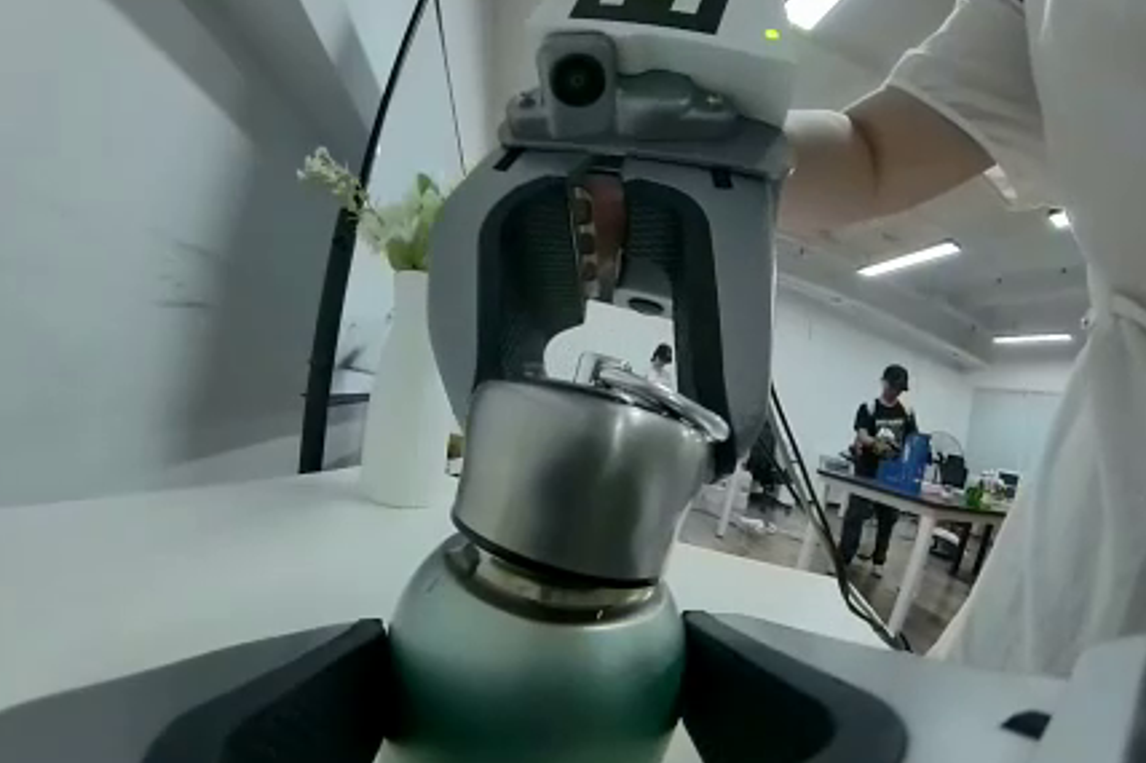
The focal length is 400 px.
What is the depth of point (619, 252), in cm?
16.0
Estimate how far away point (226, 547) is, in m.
0.235
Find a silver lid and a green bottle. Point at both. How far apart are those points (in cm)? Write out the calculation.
Silver lid: at (579, 469), depth ≈ 7.8 cm
Green bottle: at (526, 761), depth ≈ 7.5 cm
Offset across the image ≈ 6.9 cm
Depth offset = 7.8 − 7.5 = 0.3 cm
Straight-line distance = √(offset across the image² + depth offset²) = √(6.9² + 0.3²) = 6.9 cm
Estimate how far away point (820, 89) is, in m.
2.236
